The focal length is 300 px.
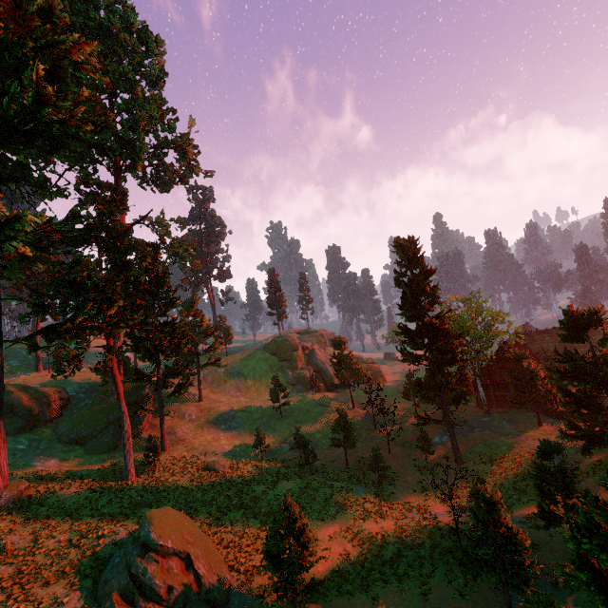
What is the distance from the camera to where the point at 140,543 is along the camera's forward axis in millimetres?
15203

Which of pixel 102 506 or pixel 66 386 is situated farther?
pixel 66 386

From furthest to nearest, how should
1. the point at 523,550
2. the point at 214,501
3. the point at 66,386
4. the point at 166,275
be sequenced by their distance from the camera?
the point at 66,386 > the point at 166,275 > the point at 214,501 > the point at 523,550

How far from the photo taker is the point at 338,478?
101 feet

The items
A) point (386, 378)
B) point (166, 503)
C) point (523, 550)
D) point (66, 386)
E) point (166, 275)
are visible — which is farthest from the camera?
point (386, 378)

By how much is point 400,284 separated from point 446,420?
49.7 feet

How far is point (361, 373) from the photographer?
47500 mm

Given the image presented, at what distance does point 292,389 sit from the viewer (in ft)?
184

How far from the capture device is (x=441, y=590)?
16438 millimetres

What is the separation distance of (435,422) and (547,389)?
14.6 m

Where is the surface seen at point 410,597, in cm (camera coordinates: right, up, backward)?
(575, -1577, -1636)

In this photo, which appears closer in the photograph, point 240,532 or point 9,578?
point 9,578

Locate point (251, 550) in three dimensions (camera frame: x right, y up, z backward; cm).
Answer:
(-351, -1640, -2022)

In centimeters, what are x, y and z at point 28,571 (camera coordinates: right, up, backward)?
(-1343, -1301, -1479)

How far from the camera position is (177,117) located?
134 ft

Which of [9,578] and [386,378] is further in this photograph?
[386,378]

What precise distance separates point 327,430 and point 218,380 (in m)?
24.2

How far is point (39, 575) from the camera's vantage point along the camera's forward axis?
14852 millimetres

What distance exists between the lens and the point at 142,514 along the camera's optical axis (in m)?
22.5

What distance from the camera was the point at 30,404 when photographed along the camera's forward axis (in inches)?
1373

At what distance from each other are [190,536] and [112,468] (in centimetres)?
1831

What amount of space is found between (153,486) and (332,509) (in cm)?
1583

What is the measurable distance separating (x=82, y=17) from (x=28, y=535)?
50.8m
